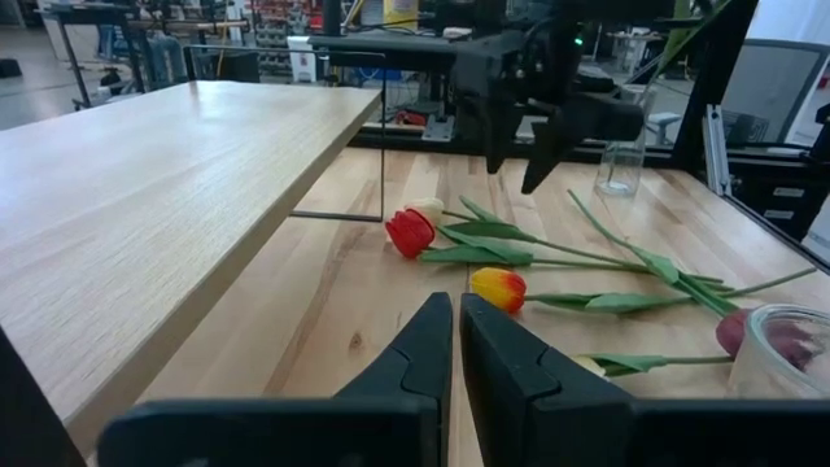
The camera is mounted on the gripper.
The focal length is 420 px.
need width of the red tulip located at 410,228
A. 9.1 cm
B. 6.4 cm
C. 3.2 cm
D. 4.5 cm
D. 4.5 cm

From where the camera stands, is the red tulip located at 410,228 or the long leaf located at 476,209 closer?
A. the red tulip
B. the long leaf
A. the red tulip

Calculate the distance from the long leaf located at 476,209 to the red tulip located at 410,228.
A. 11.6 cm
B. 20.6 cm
A. 11.6 cm

